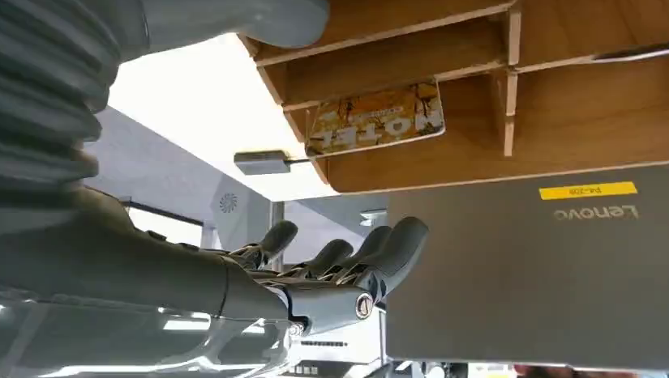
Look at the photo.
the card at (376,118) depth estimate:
0.15 m
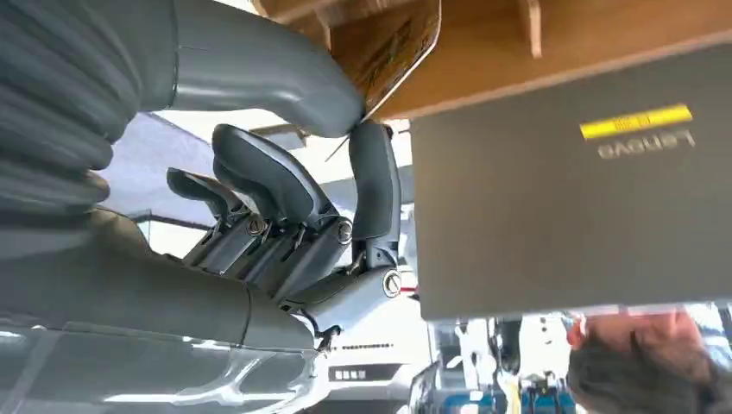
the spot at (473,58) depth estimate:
0.18 m
